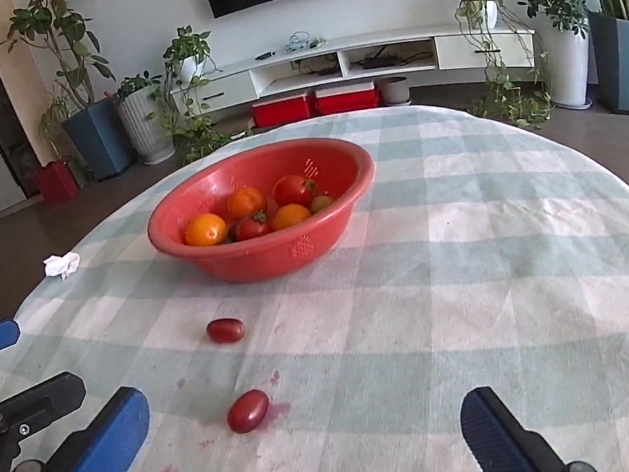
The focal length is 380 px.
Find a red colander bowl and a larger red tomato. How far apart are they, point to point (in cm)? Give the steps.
Red colander bowl: at (341, 167), depth ≈ 33.8 cm
Larger red tomato: at (292, 186), depth ≈ 32.5 cm
Difference in the image plane ≈ 4.9 cm
Depth difference = 33.8 − 32.5 = 1.3 cm
Distance = √(difference in the image plane² + depth difference²) = √(4.9² + 1.3²) = 5.1 cm
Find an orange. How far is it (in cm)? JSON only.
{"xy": [206, 229], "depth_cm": 31.9}
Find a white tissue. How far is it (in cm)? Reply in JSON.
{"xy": [57, 266], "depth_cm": 39.6}
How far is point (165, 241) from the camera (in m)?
0.27
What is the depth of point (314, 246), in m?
0.28
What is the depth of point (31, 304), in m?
0.38
